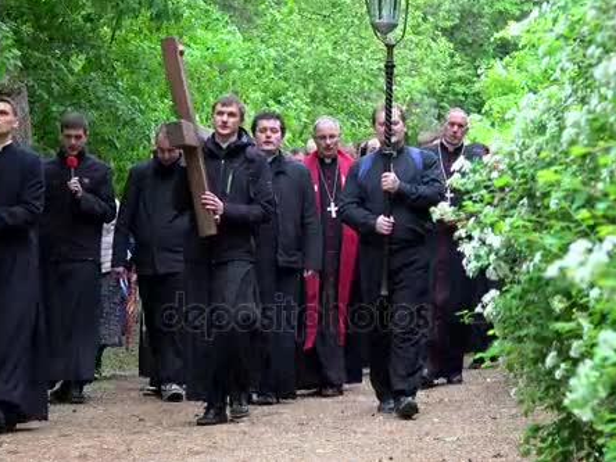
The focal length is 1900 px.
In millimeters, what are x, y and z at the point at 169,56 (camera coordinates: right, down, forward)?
(-901, -1141, 12383)

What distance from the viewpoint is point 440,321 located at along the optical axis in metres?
17.0

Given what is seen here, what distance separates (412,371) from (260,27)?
84.7 feet

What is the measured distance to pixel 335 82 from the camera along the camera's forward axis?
38.2 metres

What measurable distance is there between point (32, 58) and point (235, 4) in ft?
40.4

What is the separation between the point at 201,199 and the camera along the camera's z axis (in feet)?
40.2

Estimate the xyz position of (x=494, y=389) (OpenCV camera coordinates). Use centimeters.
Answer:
(156, 132, 1590)

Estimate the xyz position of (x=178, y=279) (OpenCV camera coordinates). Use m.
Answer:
(-1.10, 0.41, 16.13)

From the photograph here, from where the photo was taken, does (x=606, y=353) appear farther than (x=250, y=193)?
No

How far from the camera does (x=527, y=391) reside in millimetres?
7879

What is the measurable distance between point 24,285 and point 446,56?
109 feet

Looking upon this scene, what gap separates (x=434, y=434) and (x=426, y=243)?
5.88 feet

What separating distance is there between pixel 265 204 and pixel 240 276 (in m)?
0.55

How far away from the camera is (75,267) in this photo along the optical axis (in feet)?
50.2

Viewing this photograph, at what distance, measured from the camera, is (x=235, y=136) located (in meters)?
12.8

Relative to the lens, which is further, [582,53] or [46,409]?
[46,409]

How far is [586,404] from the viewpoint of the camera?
15.6 feet

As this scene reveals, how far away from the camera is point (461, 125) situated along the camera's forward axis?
55.8ft

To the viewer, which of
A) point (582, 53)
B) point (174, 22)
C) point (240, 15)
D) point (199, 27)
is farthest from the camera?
point (240, 15)

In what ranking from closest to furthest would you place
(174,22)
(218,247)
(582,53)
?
1. (582,53)
2. (218,247)
3. (174,22)

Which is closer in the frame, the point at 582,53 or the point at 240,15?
the point at 582,53

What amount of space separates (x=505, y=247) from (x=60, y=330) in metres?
8.28

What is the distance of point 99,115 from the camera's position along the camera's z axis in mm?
21607
